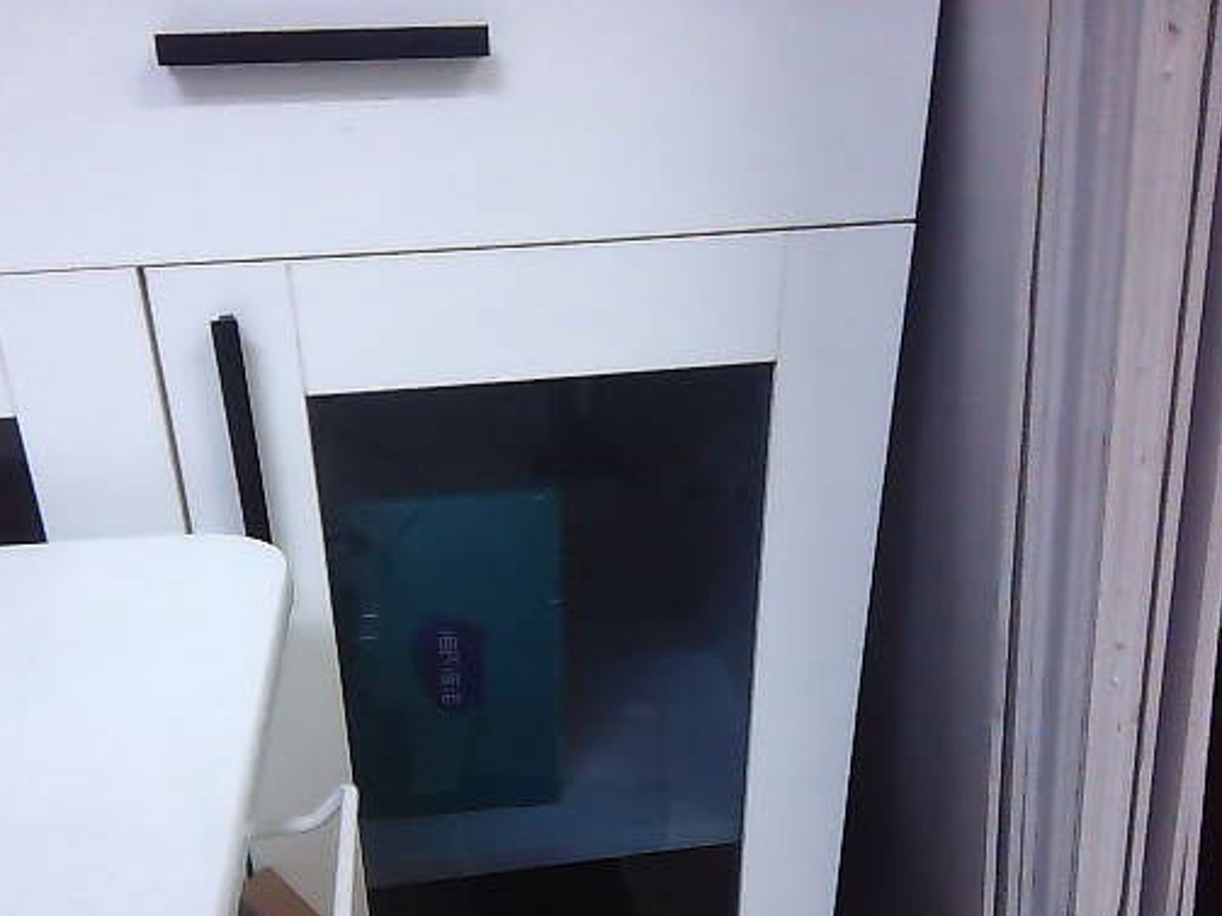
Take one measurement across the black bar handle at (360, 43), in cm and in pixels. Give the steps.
Real size ≈ 14.8 cm
Opposite edges: (156, 50), (489, 40)
Size in pixels = √((489 − 156)² + (50 − 40)²) = 333 px
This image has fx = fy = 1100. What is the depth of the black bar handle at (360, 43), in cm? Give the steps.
Distance = focal length × real size ÷ size in pixels = 1100 × 14.8 ÷ 333 = 48.9 cm
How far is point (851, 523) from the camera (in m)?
0.661
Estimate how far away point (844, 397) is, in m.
0.626
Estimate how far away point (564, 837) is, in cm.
77.4
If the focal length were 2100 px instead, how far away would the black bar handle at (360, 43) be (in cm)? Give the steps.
Distance = focal length × real size ÷ size in pixels = 2100 × 14.8 ÷ 333 = 93.3 cm
